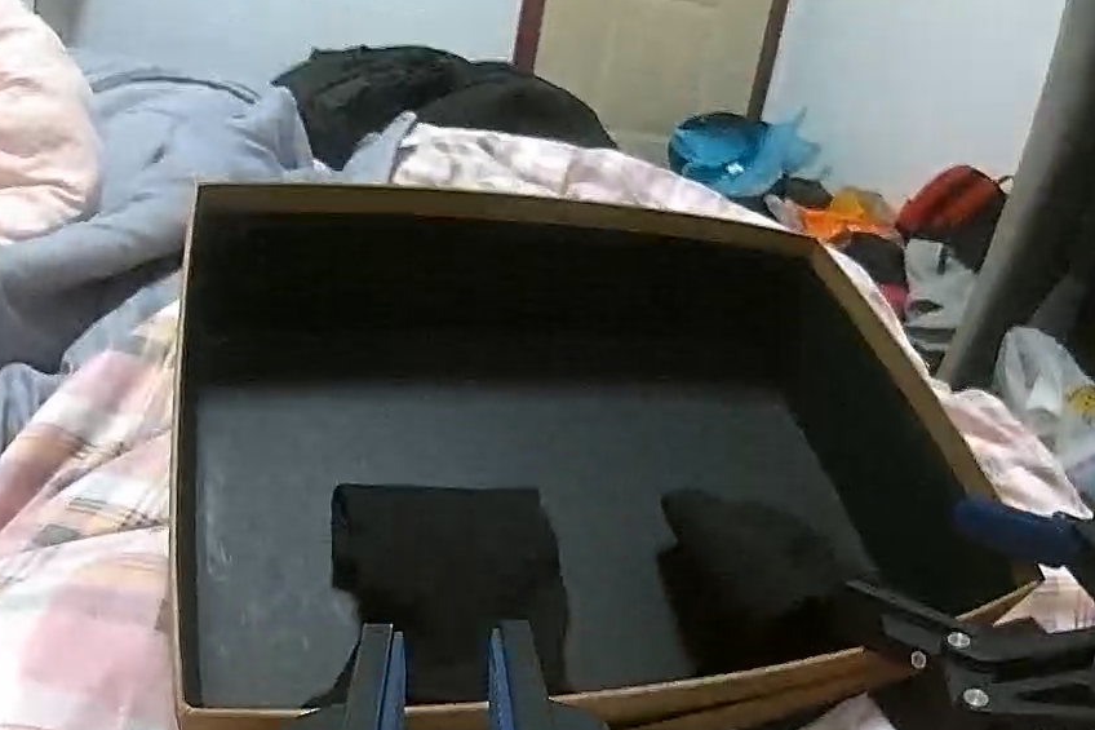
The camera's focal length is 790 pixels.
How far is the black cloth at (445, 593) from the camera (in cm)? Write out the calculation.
Real size: about 8.1 cm
Endpoints: (350, 593), (566, 593)
Apparent size = 566 - 350 = 216 px
Depth = focal length * real size / apparent size = 790 * 8.1 / 216 = 29.6 cm
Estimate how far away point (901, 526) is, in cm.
32.5
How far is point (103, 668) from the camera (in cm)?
22.0
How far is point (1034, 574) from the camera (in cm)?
24.9
